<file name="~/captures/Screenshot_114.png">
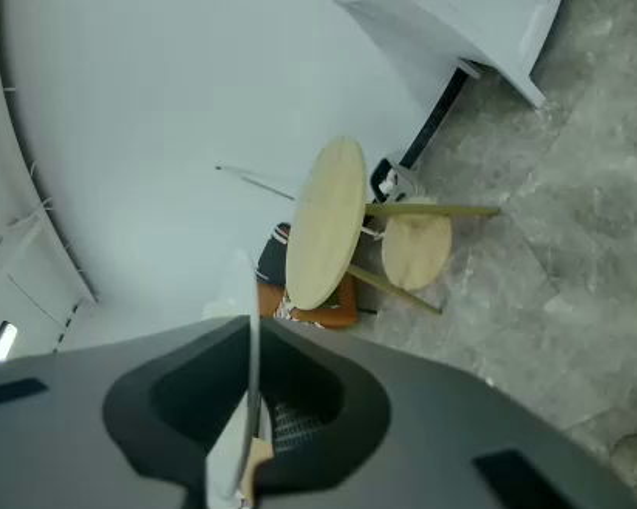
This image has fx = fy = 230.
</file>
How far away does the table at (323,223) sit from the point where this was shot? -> 70.8 centimeters
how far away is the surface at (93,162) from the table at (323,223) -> 155.7 centimeters
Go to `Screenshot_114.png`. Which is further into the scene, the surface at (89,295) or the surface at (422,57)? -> the surface at (89,295)
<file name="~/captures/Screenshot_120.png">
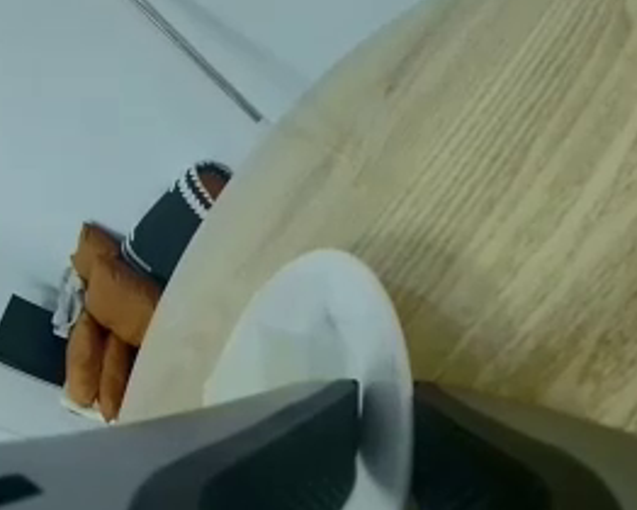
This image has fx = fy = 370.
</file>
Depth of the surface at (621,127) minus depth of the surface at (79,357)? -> -140.3 centimeters
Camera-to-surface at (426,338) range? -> 11.8 centimeters
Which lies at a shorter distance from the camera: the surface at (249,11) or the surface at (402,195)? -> the surface at (402,195)
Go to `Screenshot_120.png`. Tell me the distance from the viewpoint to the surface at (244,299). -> 23.5 centimeters
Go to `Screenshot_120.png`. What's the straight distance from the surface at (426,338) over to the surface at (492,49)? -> 14.4 centimeters
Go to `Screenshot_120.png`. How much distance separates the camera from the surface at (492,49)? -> 15.2 centimeters
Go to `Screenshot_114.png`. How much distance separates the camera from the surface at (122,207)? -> 132.7 centimeters
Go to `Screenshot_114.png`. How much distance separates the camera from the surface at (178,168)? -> 115.6 centimeters
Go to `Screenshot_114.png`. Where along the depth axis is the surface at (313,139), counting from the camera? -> 114.0 centimeters
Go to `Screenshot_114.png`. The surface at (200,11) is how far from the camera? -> 54.8 centimeters
